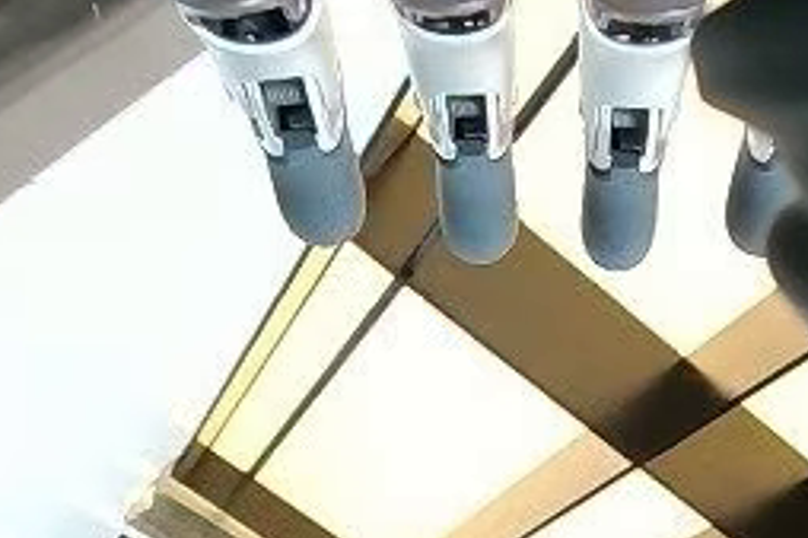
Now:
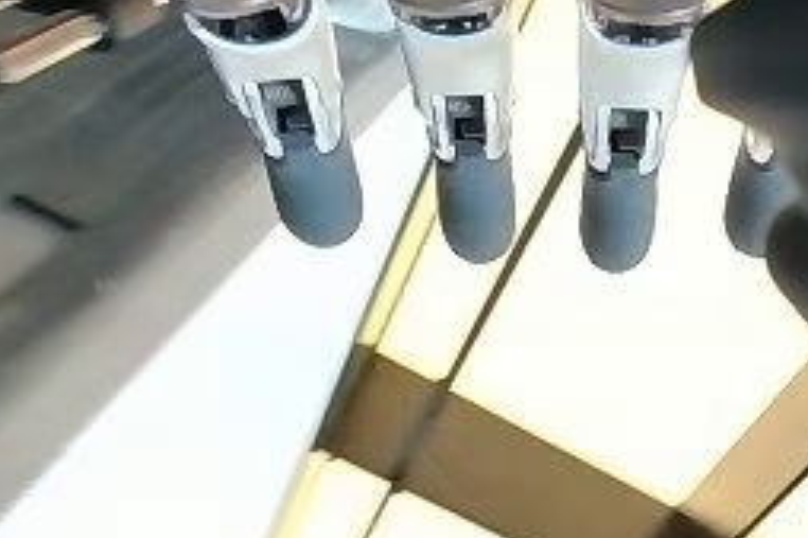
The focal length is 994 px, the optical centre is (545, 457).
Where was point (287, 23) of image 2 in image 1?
on the gripper
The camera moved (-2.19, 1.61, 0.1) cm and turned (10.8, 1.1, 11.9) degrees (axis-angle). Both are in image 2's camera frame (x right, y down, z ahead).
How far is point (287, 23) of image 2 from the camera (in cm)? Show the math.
Match in image 1: it moves with the camera, so can't triangulate
Estimated depth ≈ 12.7 cm
